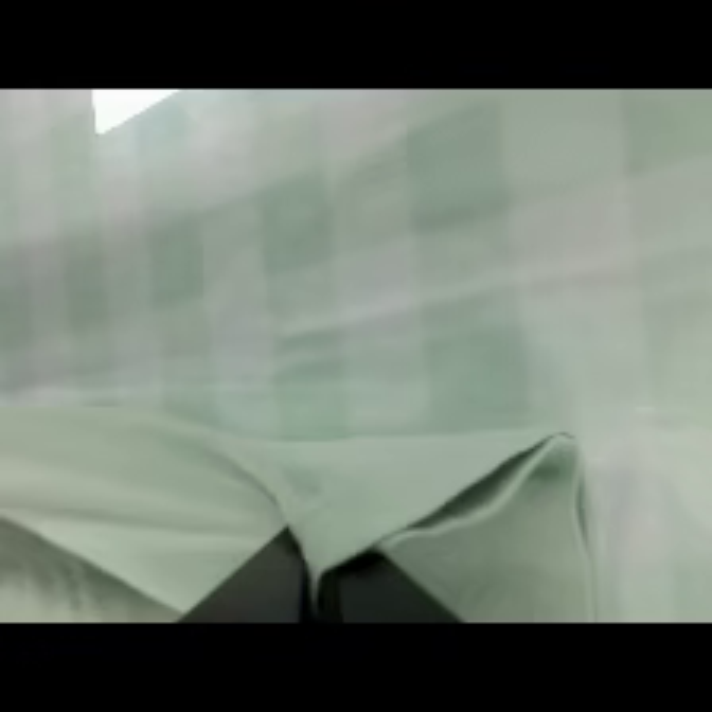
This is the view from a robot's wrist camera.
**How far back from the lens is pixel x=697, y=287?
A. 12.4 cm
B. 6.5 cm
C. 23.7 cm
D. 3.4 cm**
C

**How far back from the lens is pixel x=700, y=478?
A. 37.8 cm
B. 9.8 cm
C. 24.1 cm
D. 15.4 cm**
C

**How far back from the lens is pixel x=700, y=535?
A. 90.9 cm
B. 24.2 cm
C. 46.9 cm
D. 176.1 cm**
B

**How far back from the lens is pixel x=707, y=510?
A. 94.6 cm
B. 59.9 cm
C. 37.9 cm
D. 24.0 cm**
D

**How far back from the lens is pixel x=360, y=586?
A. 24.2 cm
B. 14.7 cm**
B

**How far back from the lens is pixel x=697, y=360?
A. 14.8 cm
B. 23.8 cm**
B

